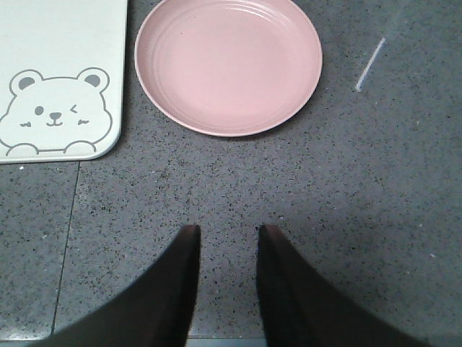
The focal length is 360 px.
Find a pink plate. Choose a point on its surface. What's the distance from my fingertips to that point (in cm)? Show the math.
Where the fingertips would meet: at (231, 252), depth ≈ 12.0 cm
Pink plate: at (229, 68), depth ≈ 39.8 cm
Ahead = object depth - fingertip depth = 39.8 - 12.0 = 27.8 cm
Right of the fingertips ≈ -0.2 cm
Down from the fingertips ≈ -13.5 cm
Straight-line distance = sqrt(ahead^2 + right^2 + down^2) = sqrt(27.8^2 + (-0.2)^2 + (-13.5)^2) = 30.9 cm
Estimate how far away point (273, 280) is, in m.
0.094
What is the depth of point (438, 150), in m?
0.378
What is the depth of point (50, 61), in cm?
39.9
